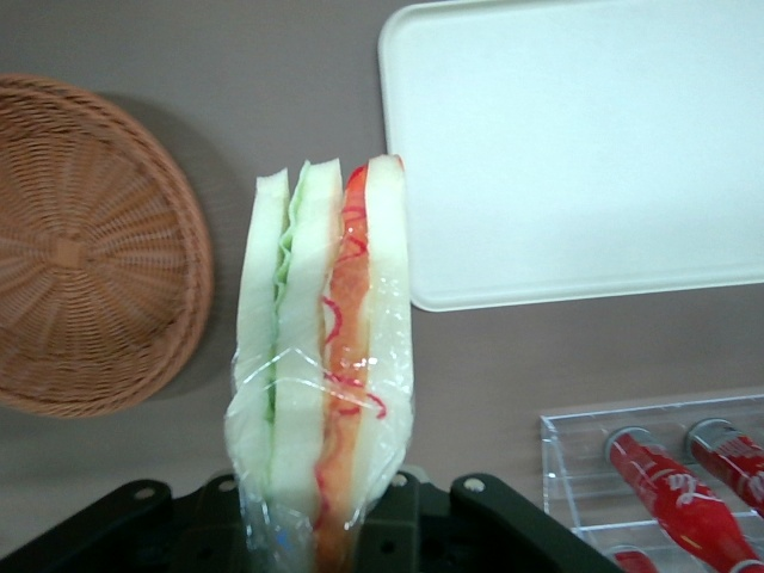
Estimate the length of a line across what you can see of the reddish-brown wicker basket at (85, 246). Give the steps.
Real span: about 27.1 cm
Edge pixels: (107, 102), (107, 412)
Apparent span = 412 - 102 = 310 px
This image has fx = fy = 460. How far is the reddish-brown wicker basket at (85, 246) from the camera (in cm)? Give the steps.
Depth = focal length * real span / apparent span = 460 * 27.1 / 310 = 40.2 cm
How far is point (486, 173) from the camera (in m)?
0.42
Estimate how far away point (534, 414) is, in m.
0.48
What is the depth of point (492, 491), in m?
0.11
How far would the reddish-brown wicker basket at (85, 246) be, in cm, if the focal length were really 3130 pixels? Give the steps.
Depth = focal length * real span / apparent span = 3130 * 27.1 / 310 = 273.6 cm
